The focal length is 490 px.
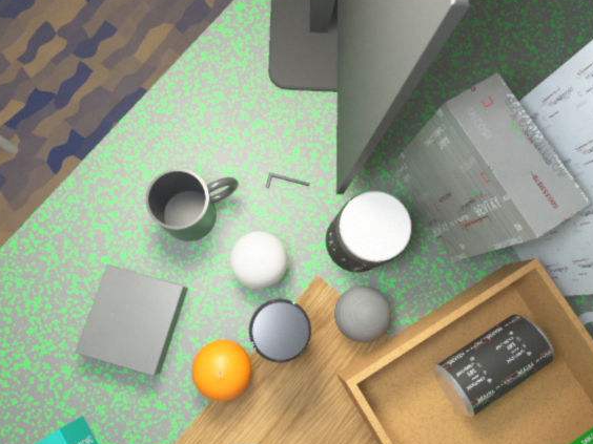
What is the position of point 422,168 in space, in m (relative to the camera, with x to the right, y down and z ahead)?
(0.146, -0.062, 0.574)

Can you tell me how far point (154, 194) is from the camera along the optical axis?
555mm

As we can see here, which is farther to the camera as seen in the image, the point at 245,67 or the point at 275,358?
the point at 245,67

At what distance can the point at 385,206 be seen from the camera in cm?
52.3

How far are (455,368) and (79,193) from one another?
1.650 ft

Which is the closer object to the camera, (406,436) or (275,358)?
(275,358)

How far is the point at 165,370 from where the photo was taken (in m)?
0.590

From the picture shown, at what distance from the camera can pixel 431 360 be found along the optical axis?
2.000ft

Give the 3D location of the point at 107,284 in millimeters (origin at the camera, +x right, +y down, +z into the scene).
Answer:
(-219, 73, 564)

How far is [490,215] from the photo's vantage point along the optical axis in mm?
494

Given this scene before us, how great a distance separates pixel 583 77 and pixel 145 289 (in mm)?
482

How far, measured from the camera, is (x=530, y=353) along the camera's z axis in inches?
21.78

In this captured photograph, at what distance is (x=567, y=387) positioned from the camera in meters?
0.615

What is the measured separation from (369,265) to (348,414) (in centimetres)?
19.7

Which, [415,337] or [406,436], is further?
[406,436]

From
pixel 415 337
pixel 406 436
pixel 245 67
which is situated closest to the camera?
pixel 415 337

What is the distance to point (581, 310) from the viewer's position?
2.093 feet

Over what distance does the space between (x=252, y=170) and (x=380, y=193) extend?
0.192 meters

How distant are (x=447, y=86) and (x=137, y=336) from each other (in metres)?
0.519

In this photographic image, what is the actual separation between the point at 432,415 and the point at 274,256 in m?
0.273

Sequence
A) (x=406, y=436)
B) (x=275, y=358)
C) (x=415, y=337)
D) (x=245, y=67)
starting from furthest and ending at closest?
1. (x=245, y=67)
2. (x=406, y=436)
3. (x=415, y=337)
4. (x=275, y=358)

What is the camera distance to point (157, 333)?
1.832ft

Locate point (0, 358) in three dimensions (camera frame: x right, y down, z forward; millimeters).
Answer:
(-353, 163, 579)
